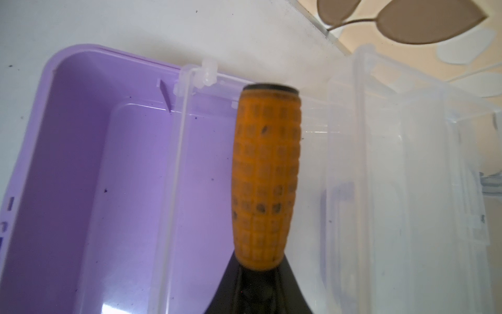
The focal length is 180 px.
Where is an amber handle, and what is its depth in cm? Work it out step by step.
Location: (269, 113)
Edges: (258, 270), (270, 89)
Size in pixels = sqrt((270 - 258)^2 + (270 - 89)^2) = 181 px
Physical size: about 6.2 cm
Depth = focal length * physical size / size in pixels = 180 * 6.2 / 181 = 6.2 cm
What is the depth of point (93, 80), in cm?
12.6
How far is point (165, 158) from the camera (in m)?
0.180
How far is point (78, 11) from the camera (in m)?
0.171
